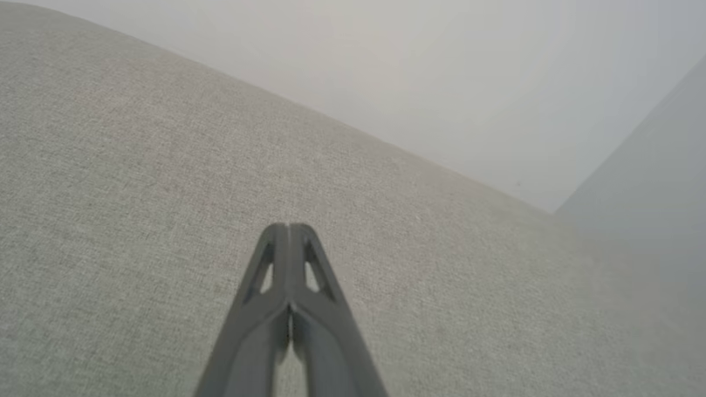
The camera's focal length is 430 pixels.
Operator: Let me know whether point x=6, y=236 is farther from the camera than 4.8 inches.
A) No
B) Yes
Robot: B
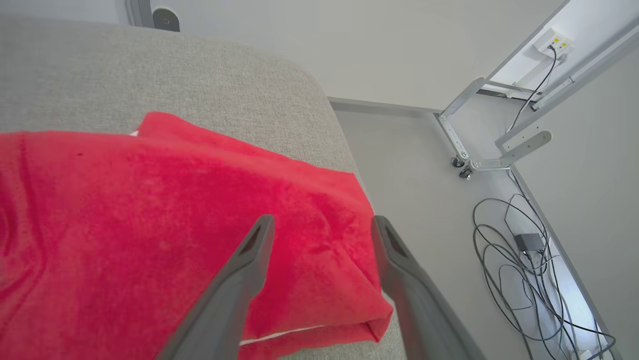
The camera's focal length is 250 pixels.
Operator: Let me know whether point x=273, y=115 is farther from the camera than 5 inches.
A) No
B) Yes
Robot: B
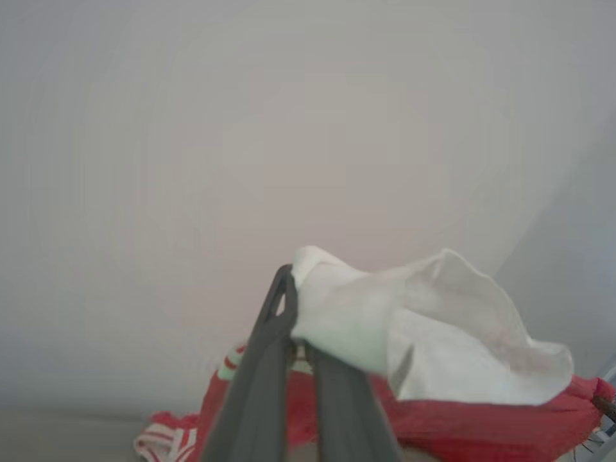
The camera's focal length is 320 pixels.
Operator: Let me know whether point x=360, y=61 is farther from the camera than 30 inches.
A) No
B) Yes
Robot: A
